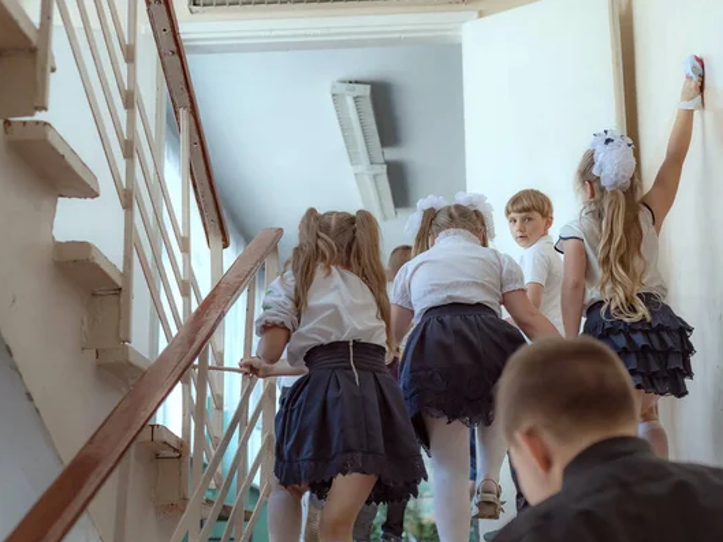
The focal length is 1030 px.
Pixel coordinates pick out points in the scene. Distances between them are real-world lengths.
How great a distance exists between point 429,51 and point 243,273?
386 centimetres

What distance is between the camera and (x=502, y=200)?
453 cm

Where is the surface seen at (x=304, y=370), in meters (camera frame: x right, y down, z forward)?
(-0.16, 0.27, 2.84)

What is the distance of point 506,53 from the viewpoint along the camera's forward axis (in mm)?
4681

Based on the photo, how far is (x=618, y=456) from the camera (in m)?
1.22

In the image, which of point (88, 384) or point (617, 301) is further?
point (617, 301)

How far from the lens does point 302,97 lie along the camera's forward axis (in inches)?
274

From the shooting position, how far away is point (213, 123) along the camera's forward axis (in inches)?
291

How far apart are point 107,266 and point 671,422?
8.00 feet

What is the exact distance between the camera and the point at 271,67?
6524 millimetres

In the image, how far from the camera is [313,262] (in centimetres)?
280

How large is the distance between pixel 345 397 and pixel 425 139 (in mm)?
5200

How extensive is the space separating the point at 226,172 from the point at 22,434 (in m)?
6.09

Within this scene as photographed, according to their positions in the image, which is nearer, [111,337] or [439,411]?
[111,337]

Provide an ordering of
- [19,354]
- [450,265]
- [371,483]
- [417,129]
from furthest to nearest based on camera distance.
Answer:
[417,129] → [450,265] → [371,483] → [19,354]

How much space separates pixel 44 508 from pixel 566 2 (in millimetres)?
3598

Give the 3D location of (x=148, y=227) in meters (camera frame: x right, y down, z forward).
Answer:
(-0.57, -0.12, 2.76)

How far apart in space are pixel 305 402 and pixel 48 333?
71 cm

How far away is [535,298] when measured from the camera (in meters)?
3.65

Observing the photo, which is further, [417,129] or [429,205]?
[417,129]

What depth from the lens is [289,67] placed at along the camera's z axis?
256 inches

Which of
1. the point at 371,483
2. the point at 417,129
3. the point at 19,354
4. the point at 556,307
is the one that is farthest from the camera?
the point at 417,129

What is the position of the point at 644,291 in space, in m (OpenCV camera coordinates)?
(0.83, 0.06, 3.03)
